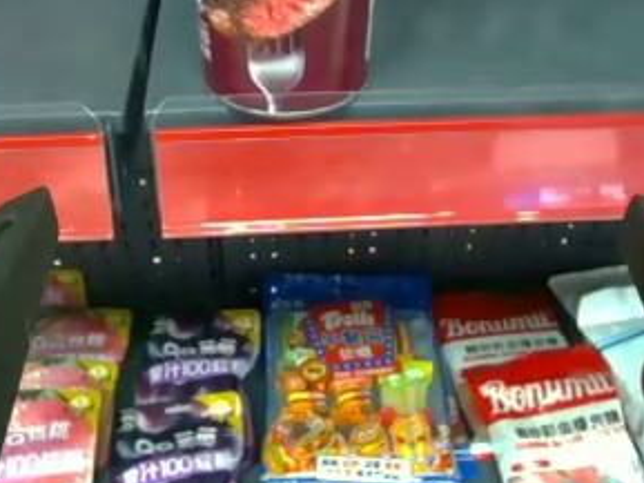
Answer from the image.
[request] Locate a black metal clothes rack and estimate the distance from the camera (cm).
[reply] Black metal clothes rack not found.
[request] Camera distance of the spot at pixel (105, 321)?
[reply] 69.1 centimetres.
[request] Between the spot at pixel (5, 5) and the snack packets at (344, 392), what's the distance?
[reply] 41.1 centimetres.
